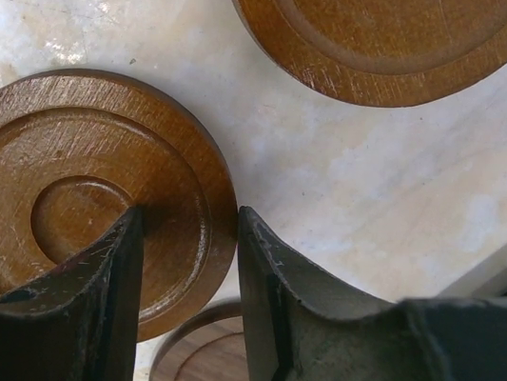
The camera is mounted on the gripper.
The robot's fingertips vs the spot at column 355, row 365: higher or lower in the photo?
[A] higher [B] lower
A
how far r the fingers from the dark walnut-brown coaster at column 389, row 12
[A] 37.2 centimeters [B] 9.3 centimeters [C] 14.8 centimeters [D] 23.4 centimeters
B
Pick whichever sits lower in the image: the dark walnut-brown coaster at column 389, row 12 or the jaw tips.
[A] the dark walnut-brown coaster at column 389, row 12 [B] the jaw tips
B
